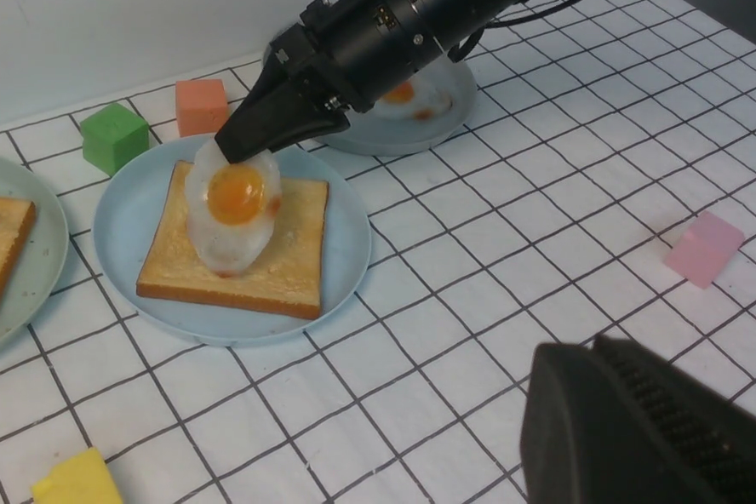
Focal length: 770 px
In a Ken Burns effect going from the yellow block at (88,477) to the fried egg at (231,190), does the view drift left or right? Answer: right
Once the image is turned upside down by a half-turn rotation, is the fried egg at (231,190) on the right or left of the pink block at (708,245)? Answer: right
If the yellow block at (88,477) and the pink block at (708,245) swapped places, which one would move rightward in the picture, the pink block at (708,245) or the yellow block at (88,477)? Answer: the yellow block
